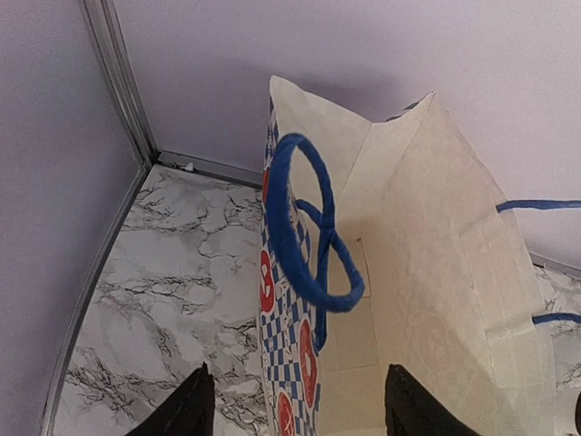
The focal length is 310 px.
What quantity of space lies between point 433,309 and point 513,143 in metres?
0.246

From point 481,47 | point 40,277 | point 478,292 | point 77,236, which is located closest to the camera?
point 478,292

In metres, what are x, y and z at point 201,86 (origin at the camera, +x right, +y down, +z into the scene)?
(-0.125, -0.182, 0.366)

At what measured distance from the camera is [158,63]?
0.339m

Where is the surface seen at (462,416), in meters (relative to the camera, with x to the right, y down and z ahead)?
(0.127, 0.147, 0.179)

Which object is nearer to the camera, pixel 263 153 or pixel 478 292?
pixel 478 292

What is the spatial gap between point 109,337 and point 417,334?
0.381 metres

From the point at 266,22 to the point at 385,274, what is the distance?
313mm

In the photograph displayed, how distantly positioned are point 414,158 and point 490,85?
14.3 centimetres

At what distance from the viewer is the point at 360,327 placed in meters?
0.393

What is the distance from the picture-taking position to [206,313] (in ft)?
1.247

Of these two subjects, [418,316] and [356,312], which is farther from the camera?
[356,312]

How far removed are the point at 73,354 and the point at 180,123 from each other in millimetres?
380

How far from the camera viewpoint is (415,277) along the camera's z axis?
0.884 ft

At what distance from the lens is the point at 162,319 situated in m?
0.368

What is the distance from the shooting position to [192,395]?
0.240ft

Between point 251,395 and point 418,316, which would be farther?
point 251,395

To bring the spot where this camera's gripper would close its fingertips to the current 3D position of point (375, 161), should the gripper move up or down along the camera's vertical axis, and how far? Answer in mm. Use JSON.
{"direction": "up", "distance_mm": 104}

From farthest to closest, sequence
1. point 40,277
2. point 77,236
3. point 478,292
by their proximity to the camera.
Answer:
point 77,236 → point 40,277 → point 478,292

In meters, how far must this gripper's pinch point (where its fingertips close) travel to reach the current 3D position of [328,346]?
0.307

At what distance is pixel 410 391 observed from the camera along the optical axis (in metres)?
0.072

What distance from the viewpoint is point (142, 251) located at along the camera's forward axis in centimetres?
40.7

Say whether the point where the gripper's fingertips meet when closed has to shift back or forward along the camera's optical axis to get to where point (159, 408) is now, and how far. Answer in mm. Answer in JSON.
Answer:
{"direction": "back", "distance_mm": 28}

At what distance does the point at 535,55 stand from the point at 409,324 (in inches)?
12.11

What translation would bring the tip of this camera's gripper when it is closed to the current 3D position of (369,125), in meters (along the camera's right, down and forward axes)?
(0.047, -0.118, 0.099)

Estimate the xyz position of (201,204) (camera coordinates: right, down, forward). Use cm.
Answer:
(-14.5, -2.9, 45.3)

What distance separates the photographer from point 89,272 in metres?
0.396
